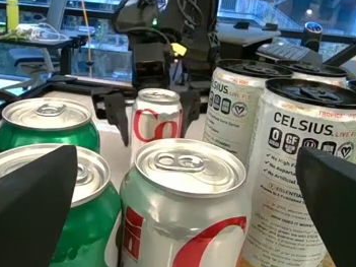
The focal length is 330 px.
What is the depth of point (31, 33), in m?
2.229
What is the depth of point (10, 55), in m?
3.228
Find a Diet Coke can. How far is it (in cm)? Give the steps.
Pixel: (156, 117)
Edge pixels: (132, 123), (182, 126)
Size in pixels = √((182 - 132)² + (126 - 123)²) = 50 px
True size ≈ 6.1 cm
Depth = focal length · true size / size in pixels = 330 · 6.1 / 50 = 40.3 cm
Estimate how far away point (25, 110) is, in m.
0.207
